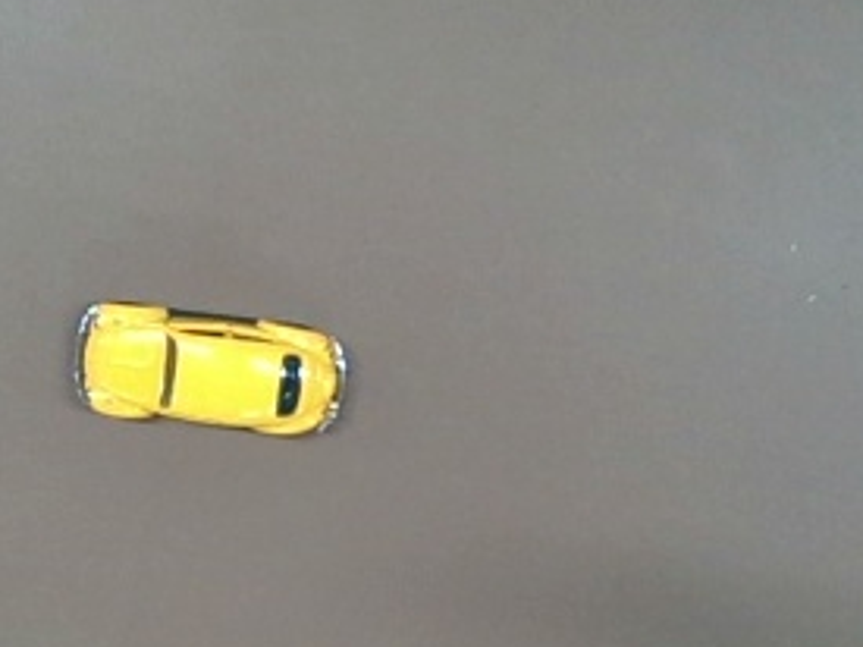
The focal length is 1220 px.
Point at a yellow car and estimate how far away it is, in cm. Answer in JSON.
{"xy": [145, 362], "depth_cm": 49.6}
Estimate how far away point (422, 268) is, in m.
0.520
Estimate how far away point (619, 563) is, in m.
0.545
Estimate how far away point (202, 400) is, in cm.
49.6
